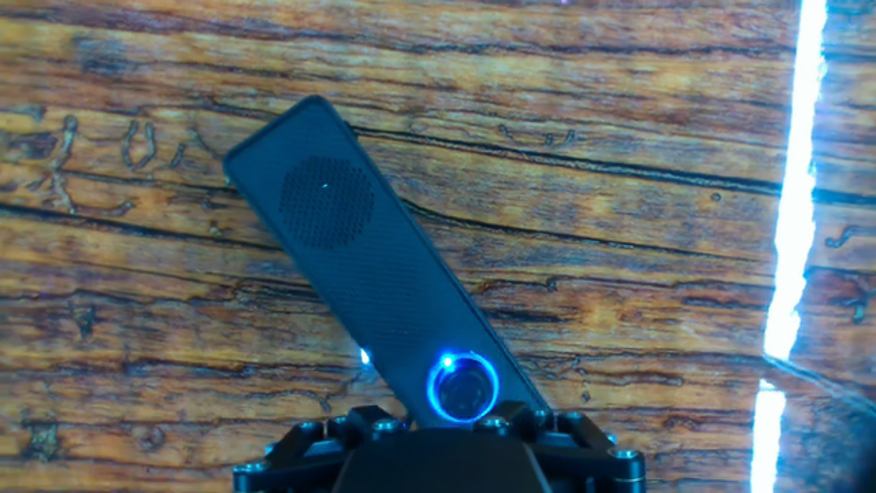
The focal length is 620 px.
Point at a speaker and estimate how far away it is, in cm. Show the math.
Location: (303, 171)
Opposite edges: (338, 318), (432, 247)
Size in the image = √((432 - 338)² + (318 - 247)²) = 118 px
Physical size ≈ 5.7 cm
Depth = focal length · physical size / size in the image = 620 · 5.7 / 118 = 29.9 cm
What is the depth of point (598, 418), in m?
0.381
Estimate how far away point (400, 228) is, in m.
0.299
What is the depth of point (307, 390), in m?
0.366
